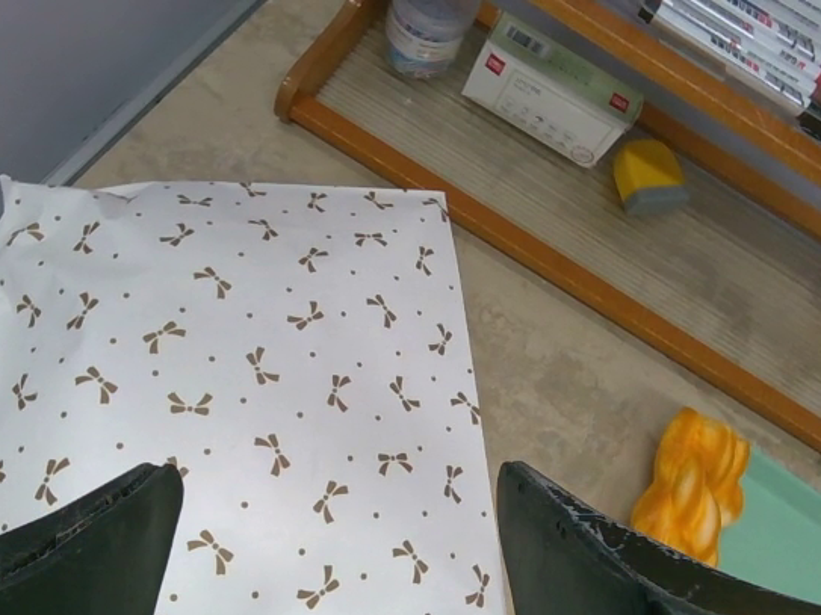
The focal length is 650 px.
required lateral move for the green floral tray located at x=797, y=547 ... right
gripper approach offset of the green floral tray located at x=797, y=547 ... 120 mm
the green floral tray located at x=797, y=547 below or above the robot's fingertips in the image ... below
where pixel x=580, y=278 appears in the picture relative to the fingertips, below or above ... above
